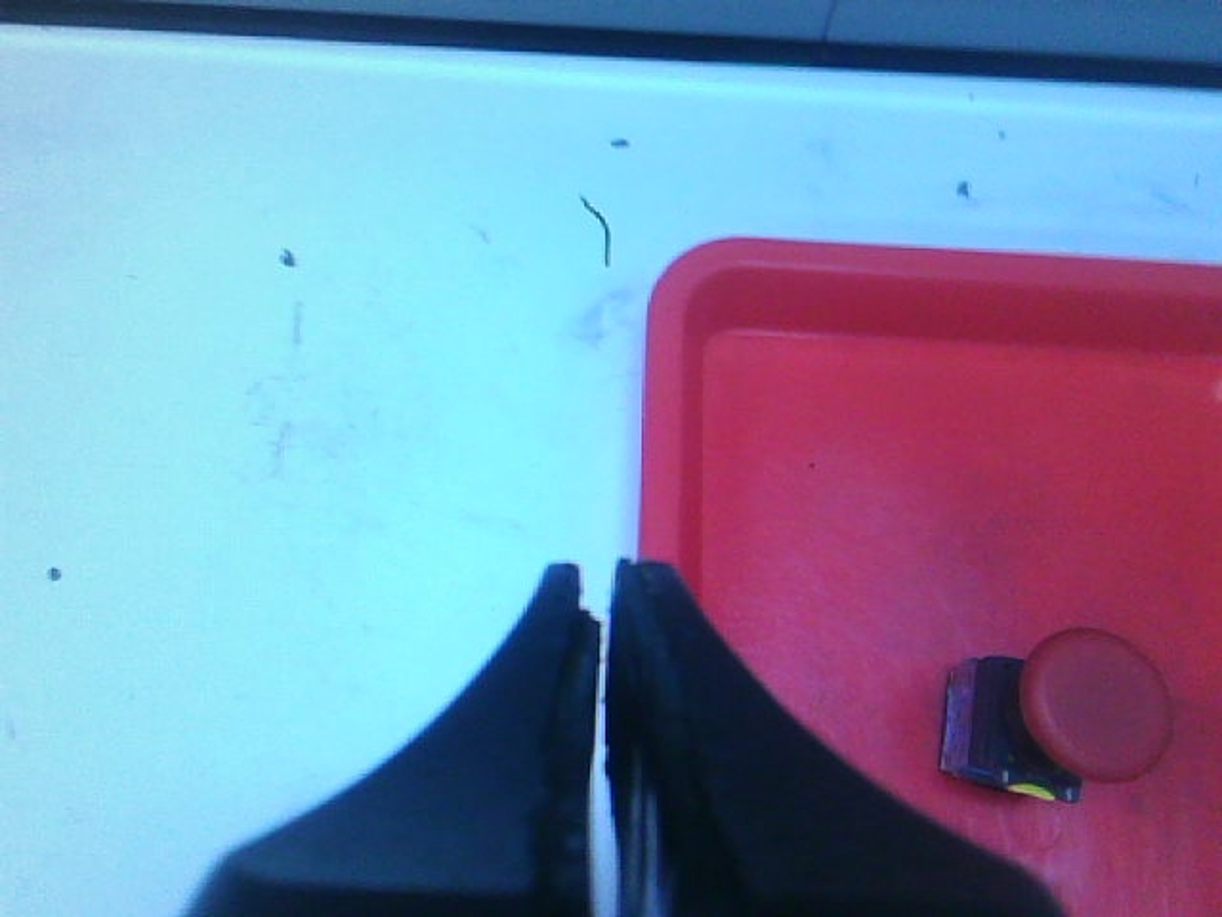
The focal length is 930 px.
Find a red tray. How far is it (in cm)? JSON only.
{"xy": [927, 459], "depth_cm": 35.1}
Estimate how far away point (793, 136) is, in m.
0.416
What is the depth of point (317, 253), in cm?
38.0
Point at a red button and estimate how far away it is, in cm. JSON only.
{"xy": [1093, 696], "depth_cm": 24.0}
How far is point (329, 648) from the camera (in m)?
0.318
